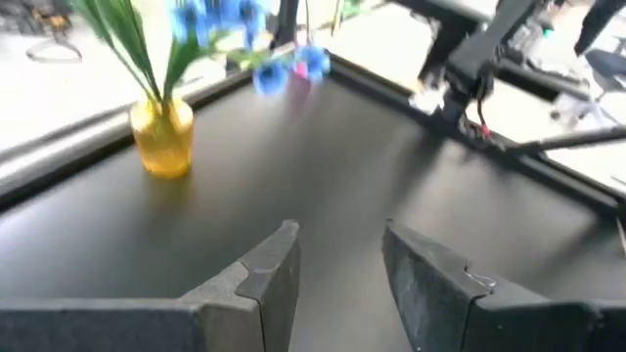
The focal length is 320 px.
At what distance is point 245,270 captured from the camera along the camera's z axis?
69 mm

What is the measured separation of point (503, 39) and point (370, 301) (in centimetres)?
49.5

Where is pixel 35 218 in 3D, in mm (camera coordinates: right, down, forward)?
(-302, 42, 338)

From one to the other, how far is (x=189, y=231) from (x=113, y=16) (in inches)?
8.98

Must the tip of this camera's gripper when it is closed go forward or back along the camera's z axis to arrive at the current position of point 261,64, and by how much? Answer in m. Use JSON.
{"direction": "forward", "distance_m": 0.137}

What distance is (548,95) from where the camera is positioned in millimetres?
858

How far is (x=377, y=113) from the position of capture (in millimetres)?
647

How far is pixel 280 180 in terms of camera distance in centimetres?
45.9

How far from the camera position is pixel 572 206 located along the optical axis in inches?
22.74

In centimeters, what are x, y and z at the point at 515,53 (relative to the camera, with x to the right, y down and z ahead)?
(58.1, -36.6, 91.0)

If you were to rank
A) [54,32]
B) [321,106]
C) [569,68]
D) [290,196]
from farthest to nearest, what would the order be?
[54,32], [569,68], [321,106], [290,196]

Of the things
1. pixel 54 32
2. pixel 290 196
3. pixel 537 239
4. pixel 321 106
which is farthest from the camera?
pixel 54 32

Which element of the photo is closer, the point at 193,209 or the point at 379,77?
the point at 193,209

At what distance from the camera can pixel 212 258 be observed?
0.35 meters

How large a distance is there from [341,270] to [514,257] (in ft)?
0.89

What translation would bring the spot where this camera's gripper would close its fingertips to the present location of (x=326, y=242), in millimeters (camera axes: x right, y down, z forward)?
(3, 61, 291)

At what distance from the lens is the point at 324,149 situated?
53.1 cm

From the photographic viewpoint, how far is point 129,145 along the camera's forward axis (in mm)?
441

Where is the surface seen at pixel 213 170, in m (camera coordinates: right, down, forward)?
(-0.142, -0.012, 0.443)

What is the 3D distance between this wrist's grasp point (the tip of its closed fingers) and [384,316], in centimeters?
28.1

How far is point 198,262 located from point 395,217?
0.27m

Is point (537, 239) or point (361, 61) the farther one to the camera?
point (361, 61)

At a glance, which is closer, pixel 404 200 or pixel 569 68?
pixel 404 200

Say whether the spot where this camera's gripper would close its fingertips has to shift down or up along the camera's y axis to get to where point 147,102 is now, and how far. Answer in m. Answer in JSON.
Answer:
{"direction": "up", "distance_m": 0.109}

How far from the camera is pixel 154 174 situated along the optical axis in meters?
0.41

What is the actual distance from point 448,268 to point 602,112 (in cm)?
373.9

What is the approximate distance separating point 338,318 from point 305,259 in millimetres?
76
